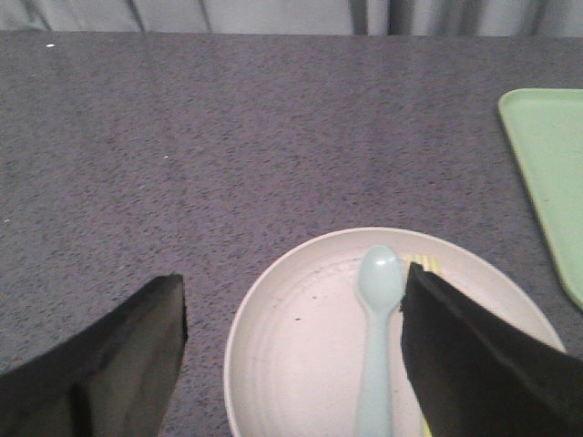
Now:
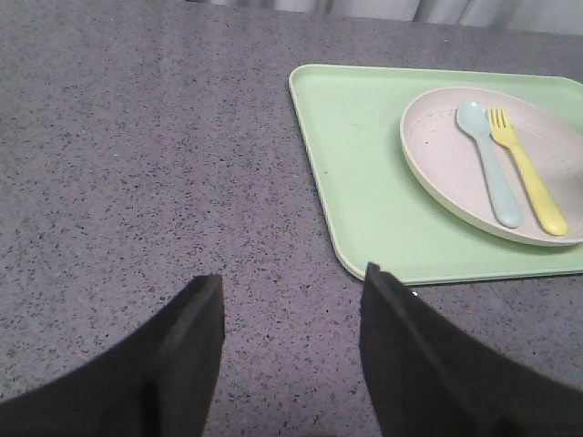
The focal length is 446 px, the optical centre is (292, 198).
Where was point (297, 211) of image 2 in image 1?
[514, 238]
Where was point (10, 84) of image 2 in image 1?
[250, 114]
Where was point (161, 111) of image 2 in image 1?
[372, 137]
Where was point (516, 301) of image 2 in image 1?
out of view
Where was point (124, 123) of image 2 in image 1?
[340, 147]
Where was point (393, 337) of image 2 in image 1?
on the gripper
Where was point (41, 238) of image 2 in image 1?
[280, 243]
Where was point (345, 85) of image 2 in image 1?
[562, 108]
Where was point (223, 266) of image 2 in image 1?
hidden
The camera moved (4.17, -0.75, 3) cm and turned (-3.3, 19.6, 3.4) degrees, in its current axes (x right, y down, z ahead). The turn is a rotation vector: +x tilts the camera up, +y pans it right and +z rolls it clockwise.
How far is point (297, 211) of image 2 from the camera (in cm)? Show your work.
In image 1: (514, 238)
Lens distortion: small
Without the rotation = (514, 238) rotated by (3.3, -19.6, -3.4) degrees = (346, 202)
Parallax in x = 346 - 297 = 49 px
Pixels from centre = 346 - 292 = 54 px
Depth = (focal length × move right - pixels from centre × move ahead) / parallax = (446 × 4.17 - 54 × 3) / 49 = (1859.82 - 162) / 49 = 1697.82 / 49 = 34.6 cm
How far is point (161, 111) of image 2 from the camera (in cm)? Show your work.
In image 1: (372, 137)
Lens distortion: small
Without the rotation = (372, 137) rotated by (3.3, -19.6, -3.4) degrees = (213, 110)
Parallax in x = 213 - 161 = 52 px
Pixels from centre = 213 - 292 = -79 px
Depth = (focal length × move right - pixels from centre × move ahead) / parallax = (446 × 4.17 - (-79) × 3) / 52 = (1859.82 - (-237)) / 52 = 2096.82 / 52 = 40.3 cm
